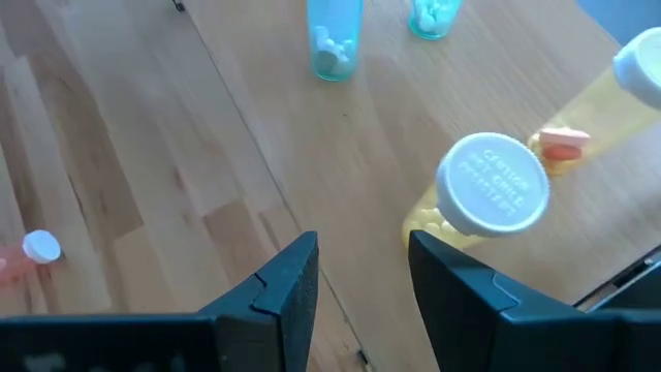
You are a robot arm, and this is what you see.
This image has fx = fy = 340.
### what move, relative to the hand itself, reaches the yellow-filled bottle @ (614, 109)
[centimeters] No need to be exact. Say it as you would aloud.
Right by eight centimetres, up by four centimetres, forward by two centimetres.

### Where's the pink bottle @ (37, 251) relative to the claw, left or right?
Left.

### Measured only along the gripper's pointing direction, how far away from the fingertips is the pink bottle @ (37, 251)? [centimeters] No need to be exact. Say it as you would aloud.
Twelve centimetres.

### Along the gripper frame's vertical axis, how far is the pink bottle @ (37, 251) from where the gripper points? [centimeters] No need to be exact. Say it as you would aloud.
Down by eight centimetres.

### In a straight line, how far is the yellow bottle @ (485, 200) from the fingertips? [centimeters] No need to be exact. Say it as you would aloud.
Four centimetres.

